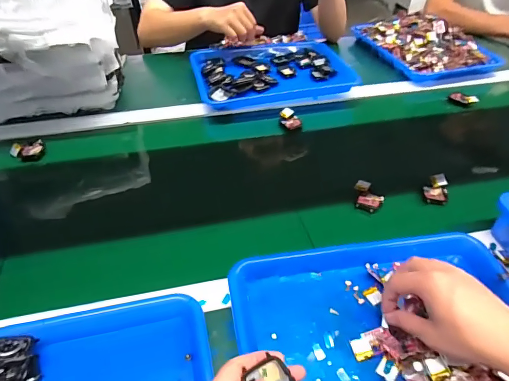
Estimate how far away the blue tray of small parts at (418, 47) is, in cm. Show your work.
Edges: (352, 30), (503, 64)
Real size: about 39.0 cm
Size in pixels = sqrt((503 - 352)^2 + (64 - 30)^2) = 155 px
Focal length: about 360 px
Depth = focal length * real size / size in pixels = 360 * 39.0 / 155 = 90.6 cm
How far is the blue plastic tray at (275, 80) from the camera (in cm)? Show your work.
Edges: (196, 87), (358, 75)
Real size: about 36.7 cm
Size in pixels = sqrt((358 - 196)^2 + (87 - 75)^2) = 162 px
Depth = focal length * real size / size in pixels = 360 * 36.7 / 162 = 81.6 cm
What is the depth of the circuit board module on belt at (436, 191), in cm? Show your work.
Edges: (436, 174), (436, 204)
Real size: about 4.9 cm
Size in pixels = 204 - 174 = 30 px
Depth = focal length * real size / size in pixels = 360 * 4.9 / 30 = 58.8 cm
